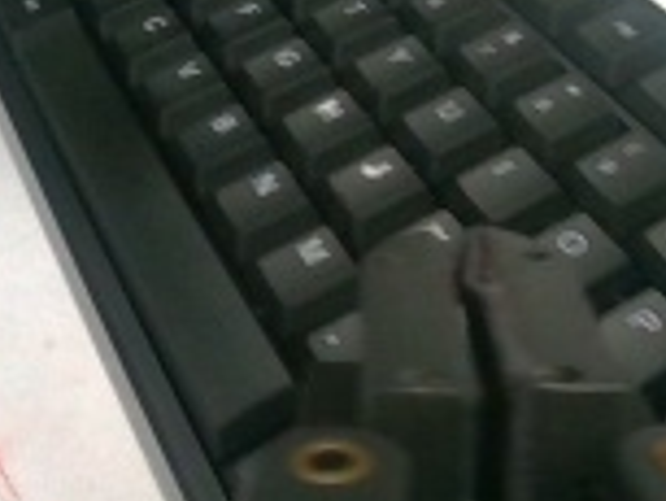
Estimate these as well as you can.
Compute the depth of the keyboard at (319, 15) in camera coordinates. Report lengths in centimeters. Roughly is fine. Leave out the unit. 20
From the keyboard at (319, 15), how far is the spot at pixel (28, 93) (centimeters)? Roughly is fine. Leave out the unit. 7
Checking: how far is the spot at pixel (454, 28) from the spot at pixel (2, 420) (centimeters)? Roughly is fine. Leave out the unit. 12
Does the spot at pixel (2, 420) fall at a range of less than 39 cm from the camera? yes
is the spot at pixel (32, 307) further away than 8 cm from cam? yes
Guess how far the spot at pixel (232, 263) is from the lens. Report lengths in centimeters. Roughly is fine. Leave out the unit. 17
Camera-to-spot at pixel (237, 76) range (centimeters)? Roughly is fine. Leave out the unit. 20
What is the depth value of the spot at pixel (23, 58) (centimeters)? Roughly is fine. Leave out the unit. 21
